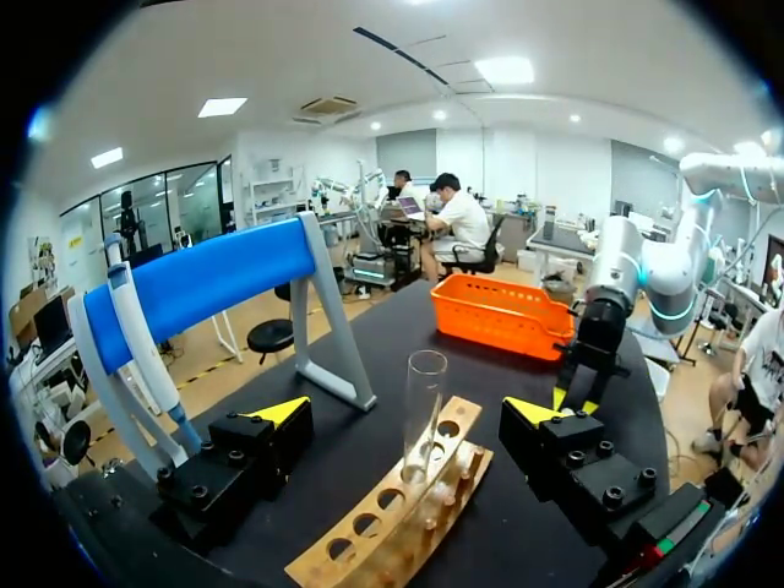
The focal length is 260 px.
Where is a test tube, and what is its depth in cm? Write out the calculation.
Location: (429, 364)
Edges: (405, 415), (436, 418)
Size in the image = √((436 − 405)² + (418 − 415)²) = 31 px
True size ≈ 1.8 cm
Distance = focal length × true size / size in the image = 260 × 1.8 / 31 = 15.1 cm
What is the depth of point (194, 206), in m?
3.775
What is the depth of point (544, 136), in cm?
363.6
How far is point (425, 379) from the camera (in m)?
0.124
